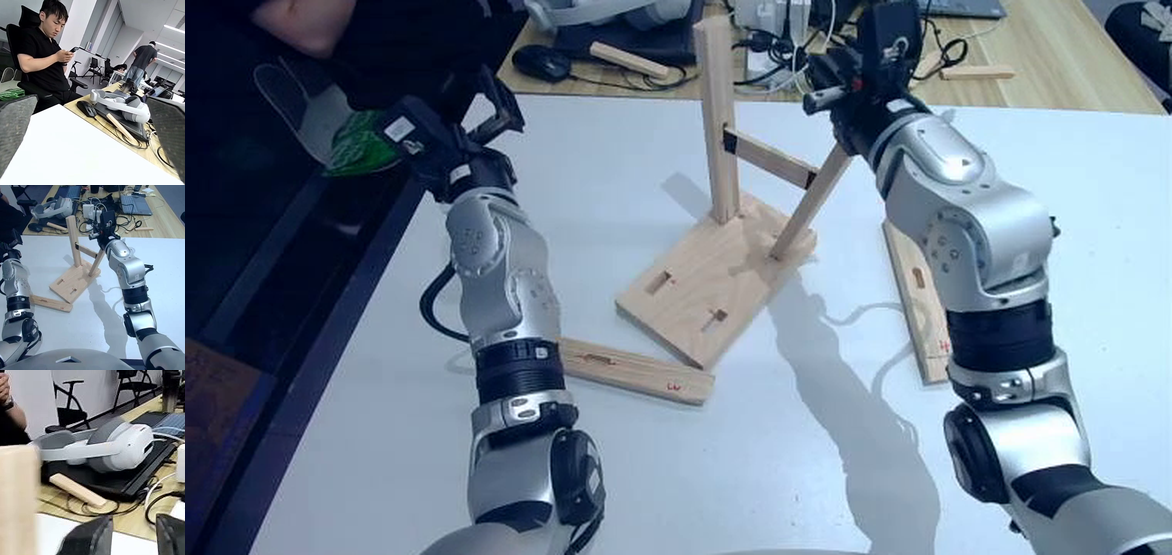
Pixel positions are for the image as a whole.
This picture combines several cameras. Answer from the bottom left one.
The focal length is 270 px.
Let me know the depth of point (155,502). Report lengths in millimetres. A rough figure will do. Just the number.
520

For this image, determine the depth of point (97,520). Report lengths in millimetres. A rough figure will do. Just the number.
88

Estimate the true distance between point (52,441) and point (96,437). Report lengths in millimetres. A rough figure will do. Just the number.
147

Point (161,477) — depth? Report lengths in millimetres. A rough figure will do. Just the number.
640

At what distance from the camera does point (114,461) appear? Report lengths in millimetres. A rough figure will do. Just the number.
595

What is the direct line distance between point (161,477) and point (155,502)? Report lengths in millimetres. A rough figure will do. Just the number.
133

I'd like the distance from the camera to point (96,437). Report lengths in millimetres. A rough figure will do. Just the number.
613

